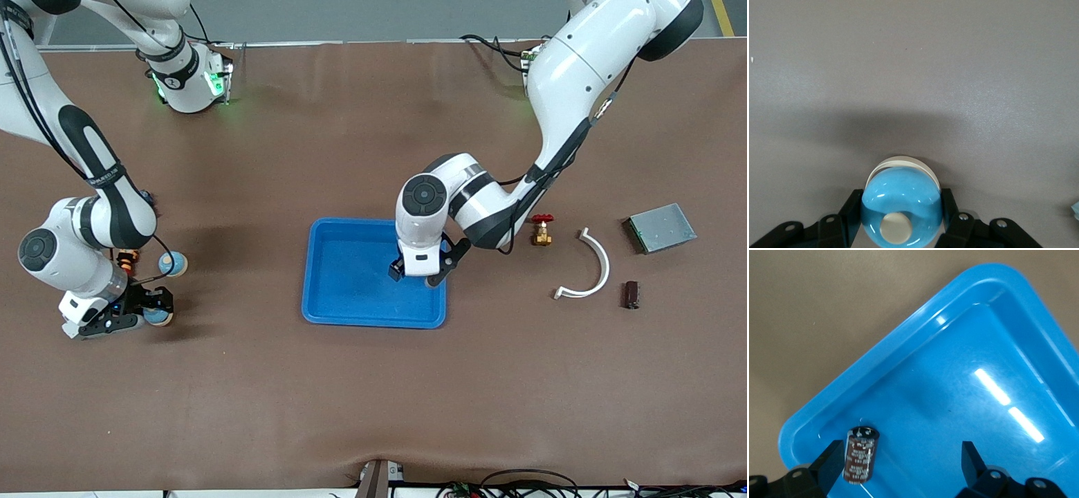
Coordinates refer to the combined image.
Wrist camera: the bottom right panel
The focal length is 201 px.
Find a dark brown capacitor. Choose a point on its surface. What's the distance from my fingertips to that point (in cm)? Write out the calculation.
Where the fingertips would meet: pixel (903, 451), depth ≈ 16.4 cm
Dark brown capacitor: pixel (860, 455), depth ≈ 18.1 cm
Forward = object depth - fingertip depth = 18.1 - 16.4 = 1.7 cm
Right of the fingertips ≈ -4.0 cm
Down from the fingertips ≈ 1.0 cm
Straight-line distance = √(forward² + right² + down²) = √(1.7² + (-4.0)² + 1.0²) = 4.5 cm
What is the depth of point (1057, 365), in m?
0.17
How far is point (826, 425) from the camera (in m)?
0.21
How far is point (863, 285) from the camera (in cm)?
18.6
